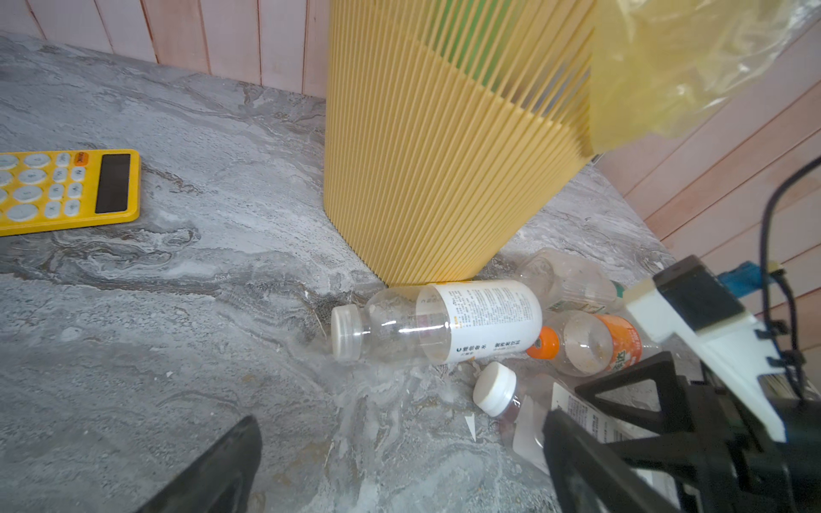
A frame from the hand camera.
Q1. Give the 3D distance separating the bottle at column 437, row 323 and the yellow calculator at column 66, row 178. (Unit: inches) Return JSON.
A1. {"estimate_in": 13.1}

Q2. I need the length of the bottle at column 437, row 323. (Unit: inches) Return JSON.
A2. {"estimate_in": 7.0}

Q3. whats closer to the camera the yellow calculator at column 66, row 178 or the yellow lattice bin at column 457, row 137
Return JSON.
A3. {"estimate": "yellow lattice bin"}

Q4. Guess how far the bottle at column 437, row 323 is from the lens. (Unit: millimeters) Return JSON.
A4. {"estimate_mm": 227}

